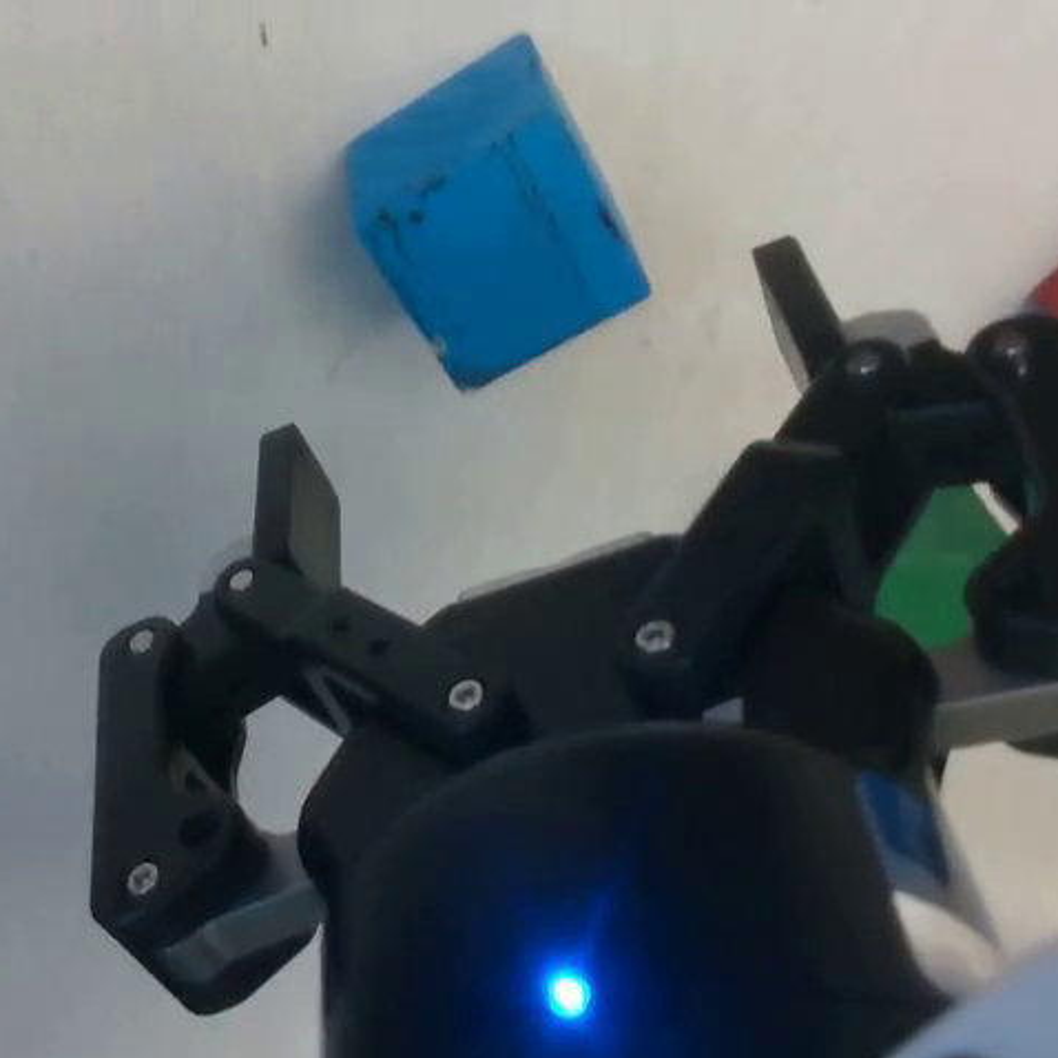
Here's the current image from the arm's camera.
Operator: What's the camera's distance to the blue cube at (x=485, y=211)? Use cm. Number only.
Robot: 28.1
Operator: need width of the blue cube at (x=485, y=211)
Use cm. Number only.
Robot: 4.9
